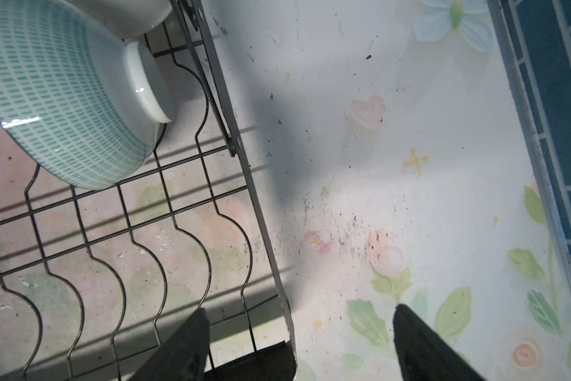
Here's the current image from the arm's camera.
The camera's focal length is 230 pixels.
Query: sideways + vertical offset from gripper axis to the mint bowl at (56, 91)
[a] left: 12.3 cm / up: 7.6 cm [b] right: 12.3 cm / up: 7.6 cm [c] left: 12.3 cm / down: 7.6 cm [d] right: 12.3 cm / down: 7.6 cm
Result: [a] left: 12.3 cm / up: 7.6 cm
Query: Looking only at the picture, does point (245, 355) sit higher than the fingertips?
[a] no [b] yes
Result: [a] no
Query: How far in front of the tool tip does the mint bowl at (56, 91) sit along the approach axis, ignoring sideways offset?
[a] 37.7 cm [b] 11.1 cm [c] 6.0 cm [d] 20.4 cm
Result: [c] 6.0 cm
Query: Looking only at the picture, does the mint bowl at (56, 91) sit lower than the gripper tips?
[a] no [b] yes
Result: [a] no
